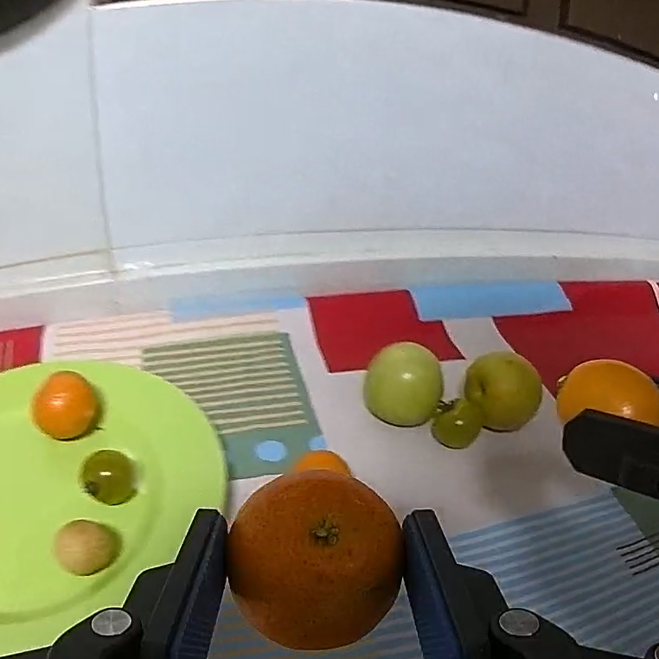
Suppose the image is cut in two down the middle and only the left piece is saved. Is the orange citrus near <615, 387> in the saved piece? No.
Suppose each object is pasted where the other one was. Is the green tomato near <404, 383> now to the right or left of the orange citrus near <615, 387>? Right.
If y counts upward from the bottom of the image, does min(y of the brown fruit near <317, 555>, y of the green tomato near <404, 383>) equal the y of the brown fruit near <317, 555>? Yes.
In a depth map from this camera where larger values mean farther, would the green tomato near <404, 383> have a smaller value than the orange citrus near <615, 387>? No.
